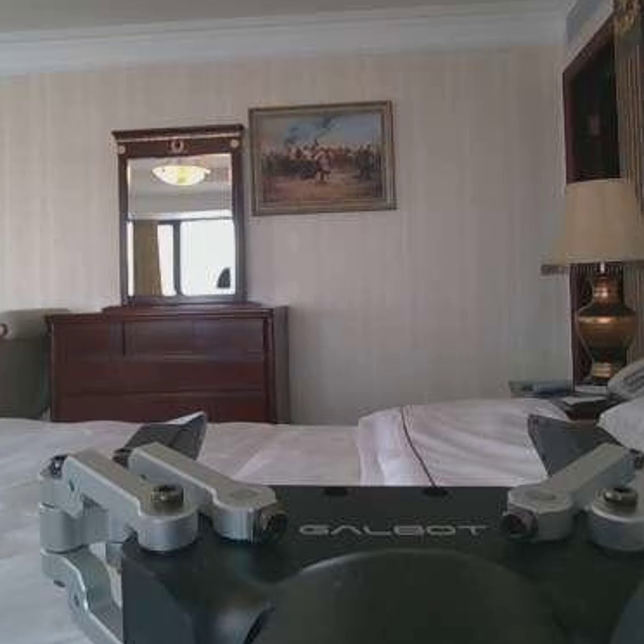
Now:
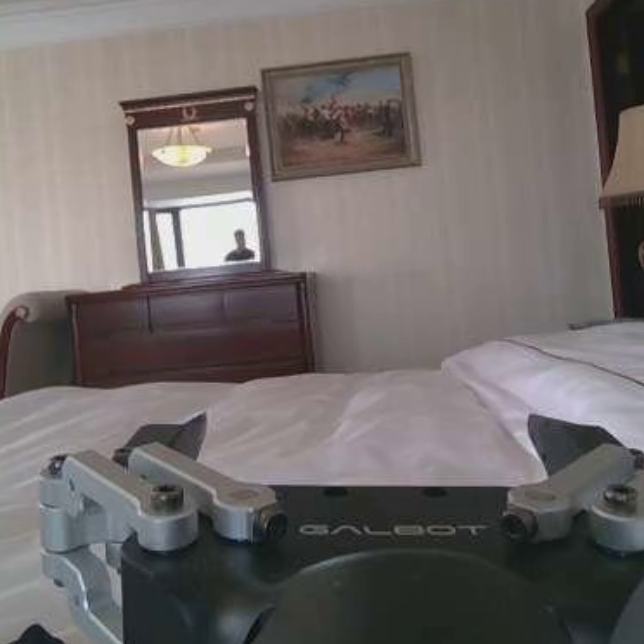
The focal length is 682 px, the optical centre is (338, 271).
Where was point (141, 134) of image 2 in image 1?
[130, 163]
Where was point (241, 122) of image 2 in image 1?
[226, 157]
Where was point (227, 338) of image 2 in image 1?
[194, 366]
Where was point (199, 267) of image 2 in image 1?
[177, 294]
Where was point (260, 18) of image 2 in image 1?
[251, 59]
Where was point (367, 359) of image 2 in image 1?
[332, 392]
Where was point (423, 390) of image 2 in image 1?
[310, 457]
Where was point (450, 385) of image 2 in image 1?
[344, 451]
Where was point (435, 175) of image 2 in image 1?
[408, 220]
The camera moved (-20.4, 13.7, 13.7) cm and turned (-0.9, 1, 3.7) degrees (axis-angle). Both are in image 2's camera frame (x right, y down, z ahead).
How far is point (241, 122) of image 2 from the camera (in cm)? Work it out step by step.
Same point in image 1: (226, 157)
Lens distortion: small
Without the rotation = (226, 157) rotated by (0.9, -1, -3.7) degrees = (206, 153)
Disparity in x = 206 − 241 = -35 px
Pixels from centre = 206 − 338 = -132 px
Depth = (focal length × move right − pixels from centre × move ahead) / disparity = (682 × (-20.4) − (-132) × 13.7) / (-35) = (-13912.8 − (-1808.4)) / (-35) = -12104.4 / (-35) = 345.8 cm
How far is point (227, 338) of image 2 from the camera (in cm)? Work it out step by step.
Same point in image 1: (194, 366)
Lens distortion: small
Without the rotation = (194, 366) rotated by (0.9, -1, -3.7) degrees = (188, 365)
Disparity in x = 188 − 227 = -39 px
Pixels from centre = 188 − 338 = -150 px
Depth = (focal length × move right − pixels from centre × move ahead) / disparity = (682 × (-20.4) − (-150) × 13.7) / (-39) = (-13912.8 − (-2055)) / (-39) = -11857.8 / (-39) = 304.0 cm
